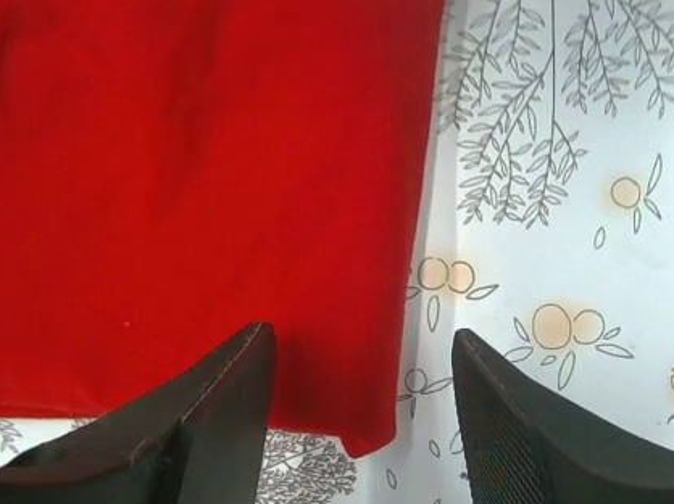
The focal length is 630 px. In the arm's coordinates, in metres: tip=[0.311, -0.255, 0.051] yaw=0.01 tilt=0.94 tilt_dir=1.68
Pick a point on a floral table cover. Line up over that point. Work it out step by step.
Floral table cover: at (658, 205)
Spot straight below the gripper: (373, 333)
Gap right in the picture ≈ 0.078 m
Gap up in the picture ≈ 0.035 m
Picture right, in the arm's axes = (cos(yaw), sin(yaw)) = (cos(0.01), sin(0.01)) = (1.000, 0.010)
Picture up, in the arm's axes = (-sin(yaw), cos(yaw)) = (-0.010, 1.000)
Move = gap right × picture right + gap up × picture up = 0.078 × (1.000, 0.010) + 0.035 × (-0.010, 1.000) = (0.078, 0.036) m
Goal = tip + move = (0.311, -0.255) + (0.078, 0.036) = (0.389, -0.219) m
Distance to move = √(0.078² + 0.036²) = 0.086 m
Already lined up (within 0.02 m)? 0.086 ≥ 0.02, so no
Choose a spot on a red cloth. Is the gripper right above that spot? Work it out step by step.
Red cloth: at (145, 84)
Spot straight below the gripper: (373, 333)
Gap right in the picture ≈ -0.066 m
Gap up in the picture ≈ 0.071 m
Picture right, in the arm's axes = (cos(yaw), sin(yaw)) = (cos(0.01), sin(0.01)) = (1.000, 0.010)
Picture up, in the arm's axes = (-sin(yaw), cos(yaw)) = (-0.010, 1.000)
Move = gap right × picture right + gap up × picture up = -0.066 × (1.000, 0.010) + 0.071 × (-0.010, 1.000) = (-0.067, 0.070) m
Goal = tip + move = (0.311, -0.255) + (-0.067, 0.070) = (0.244, -0.185) m
Distance to move = √((-0.067)² + 0.070²) = 0.097 m
Lined up (within 0.02 m)? 0.097 ≥ 0.02, so no
